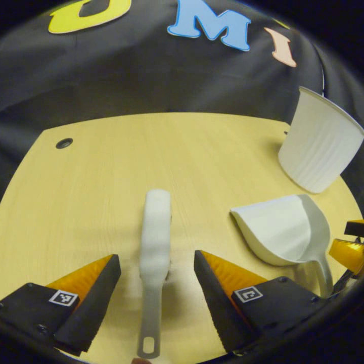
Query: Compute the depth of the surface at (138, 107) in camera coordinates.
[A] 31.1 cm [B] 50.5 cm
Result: B
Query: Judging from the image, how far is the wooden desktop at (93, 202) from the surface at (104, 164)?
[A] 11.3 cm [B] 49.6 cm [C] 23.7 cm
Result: A
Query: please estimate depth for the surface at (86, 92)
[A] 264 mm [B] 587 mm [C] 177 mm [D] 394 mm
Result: D
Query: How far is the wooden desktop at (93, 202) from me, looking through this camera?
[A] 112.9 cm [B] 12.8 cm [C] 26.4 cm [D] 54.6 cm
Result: C
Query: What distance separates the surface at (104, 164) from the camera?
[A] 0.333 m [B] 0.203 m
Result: A
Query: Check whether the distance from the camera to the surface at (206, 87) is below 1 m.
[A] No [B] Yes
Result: B
